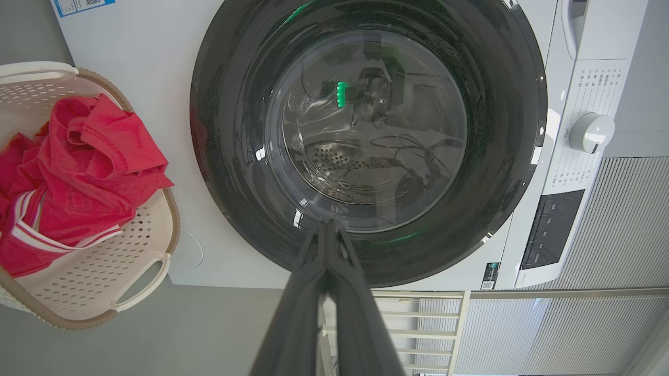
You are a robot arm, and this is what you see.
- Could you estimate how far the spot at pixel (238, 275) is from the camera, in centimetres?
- 50.0 centimetres
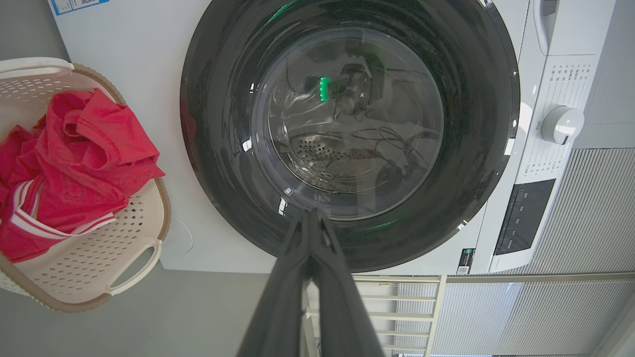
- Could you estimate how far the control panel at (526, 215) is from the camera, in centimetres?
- 39.4 centimetres
